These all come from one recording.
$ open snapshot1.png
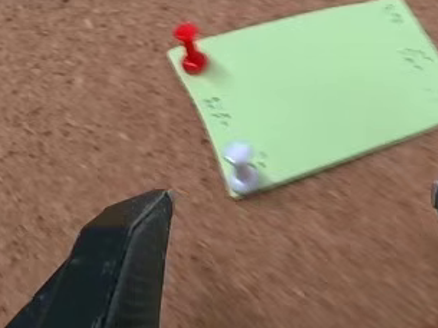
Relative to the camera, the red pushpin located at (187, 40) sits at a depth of 15.3 cm.
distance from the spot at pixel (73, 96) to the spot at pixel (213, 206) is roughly 5.3 cm
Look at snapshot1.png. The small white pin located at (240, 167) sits 13.5 cm from the camera.
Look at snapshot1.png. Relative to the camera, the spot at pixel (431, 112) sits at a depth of 15.0 cm.
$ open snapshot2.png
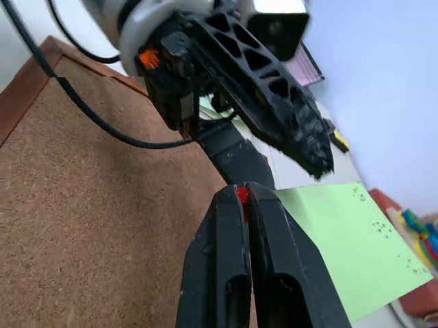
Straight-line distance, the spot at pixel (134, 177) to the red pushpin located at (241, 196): 14.5 cm.
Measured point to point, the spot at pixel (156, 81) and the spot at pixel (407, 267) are 14.9 cm apart.
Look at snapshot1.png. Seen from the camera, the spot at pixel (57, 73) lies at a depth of 16.4 cm.
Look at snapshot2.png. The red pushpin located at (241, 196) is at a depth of 8.9 cm.
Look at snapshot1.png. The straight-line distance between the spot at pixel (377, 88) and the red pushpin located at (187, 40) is 5.4 cm.
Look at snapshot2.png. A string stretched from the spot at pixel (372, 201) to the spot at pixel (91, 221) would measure 17.2 cm.
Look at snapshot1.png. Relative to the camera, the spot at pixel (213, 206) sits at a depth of 13.9 cm.
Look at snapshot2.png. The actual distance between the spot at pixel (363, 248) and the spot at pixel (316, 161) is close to 5.8 cm.
